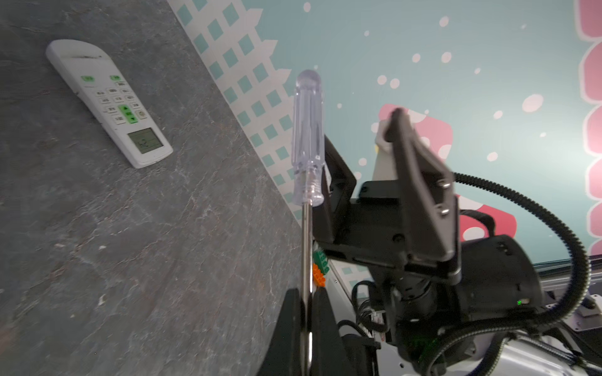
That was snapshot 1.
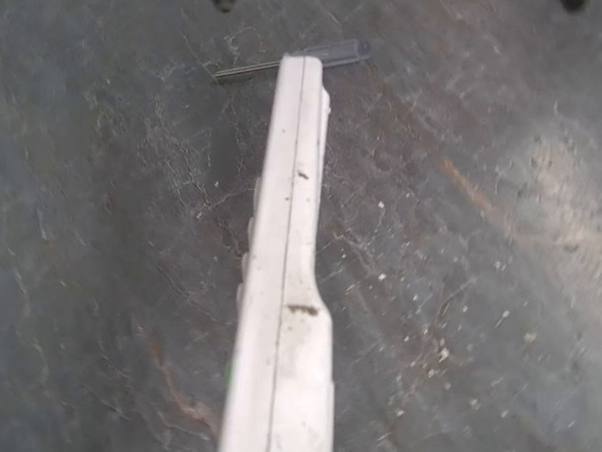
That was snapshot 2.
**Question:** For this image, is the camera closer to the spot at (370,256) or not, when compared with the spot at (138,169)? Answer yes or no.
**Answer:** Yes

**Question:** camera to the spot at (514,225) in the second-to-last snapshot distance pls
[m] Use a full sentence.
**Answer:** The camera is separated from the spot at (514,225) in the second-to-last snapshot by 0.511 m.

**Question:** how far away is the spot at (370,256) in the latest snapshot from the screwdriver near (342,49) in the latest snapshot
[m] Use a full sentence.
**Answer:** distance from the screwdriver near (342,49) in the latest snapshot to the spot at (370,256) in the latest snapshot is roughly 0.171 m

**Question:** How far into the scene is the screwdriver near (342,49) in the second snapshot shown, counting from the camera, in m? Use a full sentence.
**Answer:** In camera coordinates, the screwdriver near (342,49) in the second snapshot shown has a depth of 0.402 m.

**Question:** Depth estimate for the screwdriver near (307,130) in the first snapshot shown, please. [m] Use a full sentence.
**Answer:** Relative to the camera, the screwdriver near (307,130) in the first snapshot shown sits at a depth of 0.108 m.

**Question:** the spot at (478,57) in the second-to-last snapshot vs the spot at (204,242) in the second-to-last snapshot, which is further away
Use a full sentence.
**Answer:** Seen from the camera, of the spot at (478,57) in the second-to-last snapshot and the spot at (204,242) in the second-to-last snapshot the further one is the spot at (478,57) in the second-to-last snapshot.

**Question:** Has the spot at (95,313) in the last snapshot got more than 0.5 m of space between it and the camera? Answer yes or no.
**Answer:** No

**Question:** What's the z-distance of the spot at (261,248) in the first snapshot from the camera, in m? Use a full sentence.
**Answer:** The spot at (261,248) in the first snapshot appears at a camera distance of 0.424 m.

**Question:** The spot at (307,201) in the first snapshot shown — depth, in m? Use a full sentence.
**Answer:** Seen from the camera, the spot at (307,201) in the first snapshot shown lies at a depth of 0.097 m.

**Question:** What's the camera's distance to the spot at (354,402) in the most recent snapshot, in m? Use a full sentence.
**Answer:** The image puts the spot at (354,402) in the most recent snapshot at a depth of 0.322 m.

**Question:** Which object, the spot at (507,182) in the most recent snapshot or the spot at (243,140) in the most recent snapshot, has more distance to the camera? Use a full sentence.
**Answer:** Comparing the spot at (507,182) in the most recent snapshot with the spot at (243,140) in the most recent snapshot, the object at greater depth is the spot at (243,140) in the most recent snapshot.

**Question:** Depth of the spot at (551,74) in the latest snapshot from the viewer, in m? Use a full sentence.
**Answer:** The spot at (551,74) in the latest snapshot sits 0.368 m from the camera.

